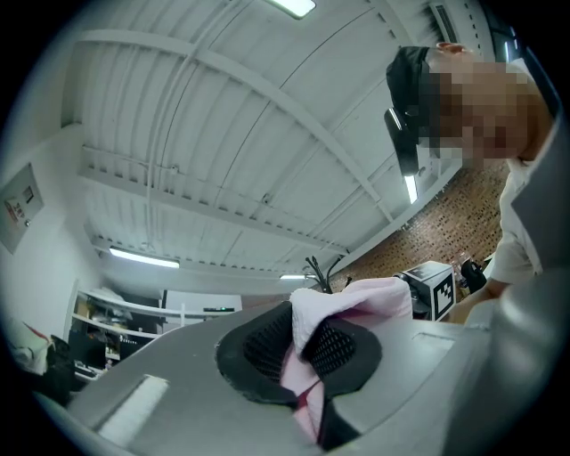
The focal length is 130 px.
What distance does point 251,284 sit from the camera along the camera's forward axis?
3.433 m

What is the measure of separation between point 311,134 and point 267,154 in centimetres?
52.9

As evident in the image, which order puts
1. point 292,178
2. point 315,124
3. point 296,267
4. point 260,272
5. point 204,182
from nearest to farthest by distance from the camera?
point 315,124 → point 204,182 → point 292,178 → point 260,272 → point 296,267

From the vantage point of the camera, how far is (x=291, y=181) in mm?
1683

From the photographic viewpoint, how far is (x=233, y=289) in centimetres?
311.3

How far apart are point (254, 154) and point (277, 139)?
292 mm

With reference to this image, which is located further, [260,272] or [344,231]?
[260,272]

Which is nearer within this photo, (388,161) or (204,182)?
(204,182)

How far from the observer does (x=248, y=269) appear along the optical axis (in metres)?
3.168

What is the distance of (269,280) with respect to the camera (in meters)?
3.796

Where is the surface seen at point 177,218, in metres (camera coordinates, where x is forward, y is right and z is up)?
(1.601, -1.583, 0.169)

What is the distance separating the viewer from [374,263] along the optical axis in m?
3.028

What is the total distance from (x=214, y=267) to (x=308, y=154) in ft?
9.168

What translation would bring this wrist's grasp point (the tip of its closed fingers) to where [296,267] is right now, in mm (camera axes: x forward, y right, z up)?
(3695, 204, -1021)

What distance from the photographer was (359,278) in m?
3.218

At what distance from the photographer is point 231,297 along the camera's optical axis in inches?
149.92

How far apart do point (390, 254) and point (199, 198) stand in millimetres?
3913

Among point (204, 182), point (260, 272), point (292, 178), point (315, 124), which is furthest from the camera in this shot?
point (260, 272)

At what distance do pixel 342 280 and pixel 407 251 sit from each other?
1.858 metres

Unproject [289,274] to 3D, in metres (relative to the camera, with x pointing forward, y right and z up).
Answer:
(3.069, 0.005, -1.040)

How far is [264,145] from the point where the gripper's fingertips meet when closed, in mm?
1511

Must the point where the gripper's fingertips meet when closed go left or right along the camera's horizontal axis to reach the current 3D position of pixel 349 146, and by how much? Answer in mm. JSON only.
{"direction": "right", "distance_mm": 767}

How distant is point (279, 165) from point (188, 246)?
6.716 ft

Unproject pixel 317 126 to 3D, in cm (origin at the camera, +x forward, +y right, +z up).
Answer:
(109.3, 27.5, 99.6)

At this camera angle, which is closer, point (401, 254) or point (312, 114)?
point (312, 114)

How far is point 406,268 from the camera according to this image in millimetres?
2408

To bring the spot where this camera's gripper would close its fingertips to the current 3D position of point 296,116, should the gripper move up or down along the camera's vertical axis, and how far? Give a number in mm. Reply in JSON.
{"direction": "up", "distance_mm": 1084}
